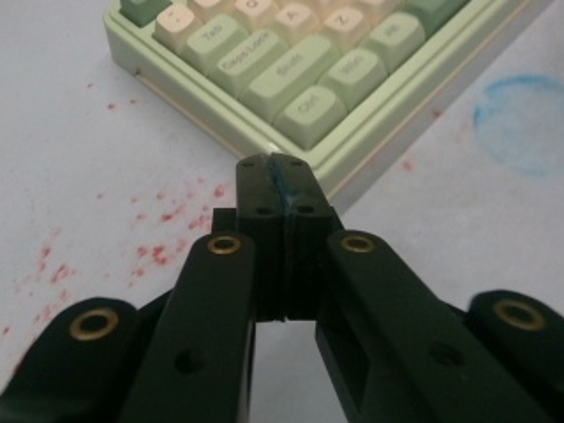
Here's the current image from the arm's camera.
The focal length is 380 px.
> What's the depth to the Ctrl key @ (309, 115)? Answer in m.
0.135 meters
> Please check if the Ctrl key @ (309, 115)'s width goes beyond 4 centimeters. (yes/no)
No
